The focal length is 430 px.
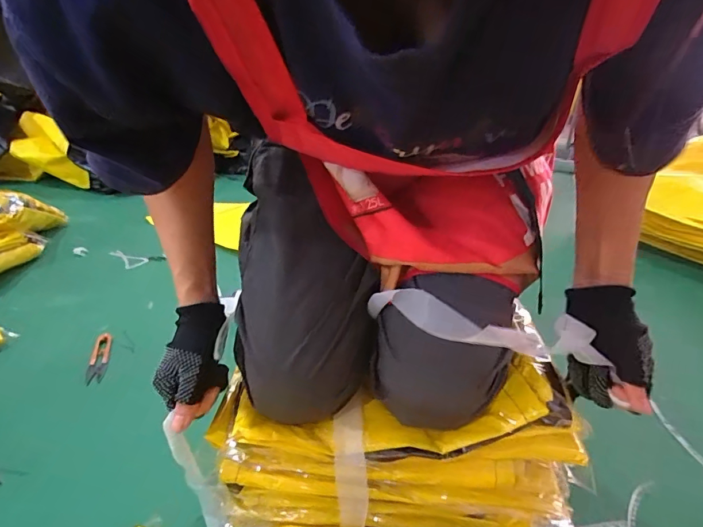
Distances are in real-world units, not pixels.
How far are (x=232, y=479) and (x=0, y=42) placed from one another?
1.70 metres

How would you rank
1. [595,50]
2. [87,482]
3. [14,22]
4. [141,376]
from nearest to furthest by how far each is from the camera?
[14,22] < [595,50] < [87,482] < [141,376]

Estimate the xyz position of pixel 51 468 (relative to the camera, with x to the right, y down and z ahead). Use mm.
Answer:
(-380, 260, 544)

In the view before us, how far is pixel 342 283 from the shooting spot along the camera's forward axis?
16.78 inches

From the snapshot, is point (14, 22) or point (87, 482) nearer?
point (14, 22)

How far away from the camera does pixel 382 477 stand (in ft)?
1.37

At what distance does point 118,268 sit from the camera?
1.01 m

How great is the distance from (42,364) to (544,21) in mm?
797

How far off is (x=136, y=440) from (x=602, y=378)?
1.962 ft

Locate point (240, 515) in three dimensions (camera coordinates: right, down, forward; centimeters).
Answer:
(-11.5, 26.0, 44.3)

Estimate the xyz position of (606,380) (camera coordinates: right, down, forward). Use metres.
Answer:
(0.244, 0.113, 0.412)

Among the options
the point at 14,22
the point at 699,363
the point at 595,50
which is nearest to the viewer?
the point at 14,22

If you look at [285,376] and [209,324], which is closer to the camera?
[285,376]

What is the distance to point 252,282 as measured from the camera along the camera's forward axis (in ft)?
1.40

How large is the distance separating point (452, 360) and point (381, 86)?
26.9 cm

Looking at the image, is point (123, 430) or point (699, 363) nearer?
point (123, 430)

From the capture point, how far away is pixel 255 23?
0.22m

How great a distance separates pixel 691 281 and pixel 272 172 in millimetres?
1140

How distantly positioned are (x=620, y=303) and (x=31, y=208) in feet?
3.96

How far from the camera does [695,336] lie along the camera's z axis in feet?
3.35

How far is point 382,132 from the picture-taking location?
262 mm

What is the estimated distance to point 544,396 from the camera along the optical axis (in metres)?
0.40

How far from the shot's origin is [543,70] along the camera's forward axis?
0.23 metres
